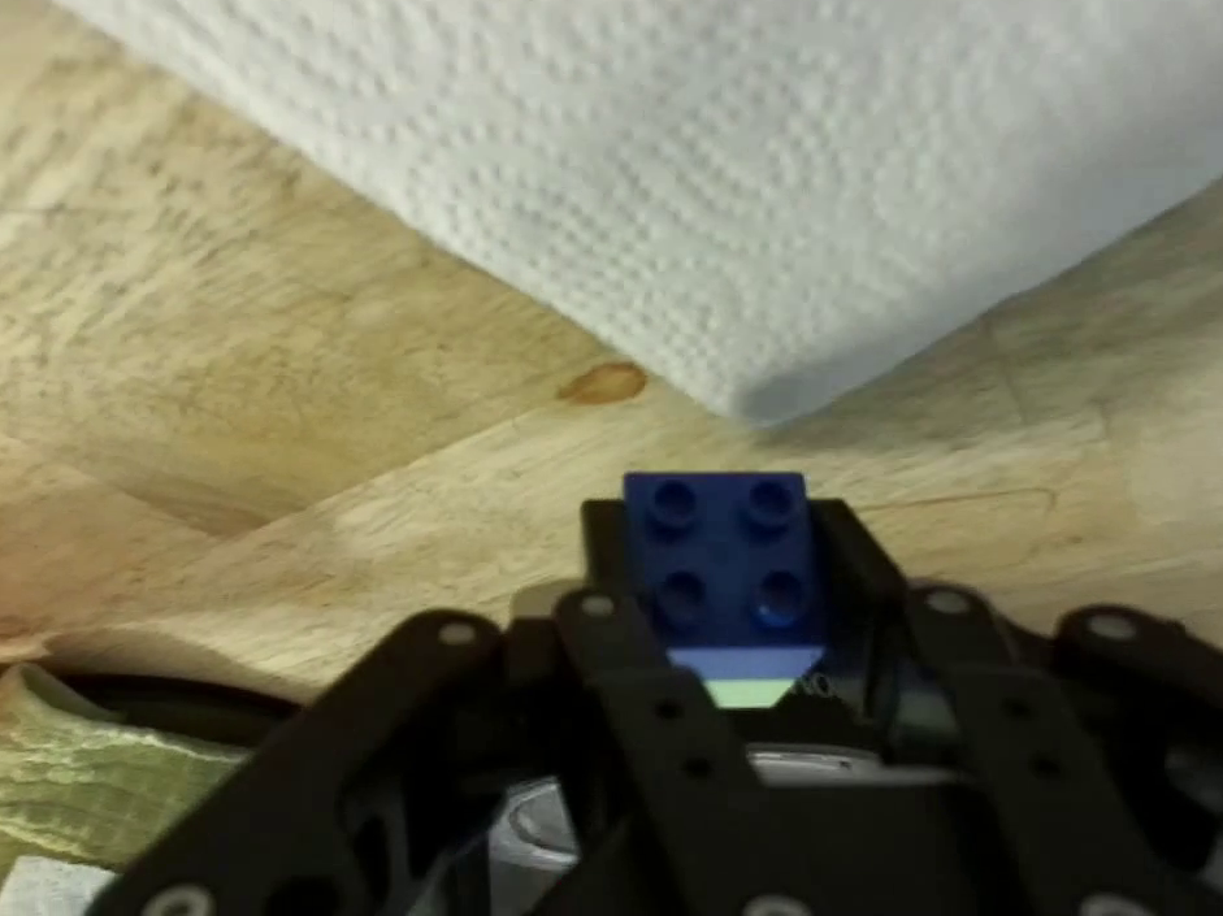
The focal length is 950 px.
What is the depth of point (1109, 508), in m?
0.23
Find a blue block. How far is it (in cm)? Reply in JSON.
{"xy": [723, 556], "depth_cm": 15.9}
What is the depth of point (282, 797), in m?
0.09
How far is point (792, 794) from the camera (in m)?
0.09
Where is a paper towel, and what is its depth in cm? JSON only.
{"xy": [768, 166], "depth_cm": 13.1}
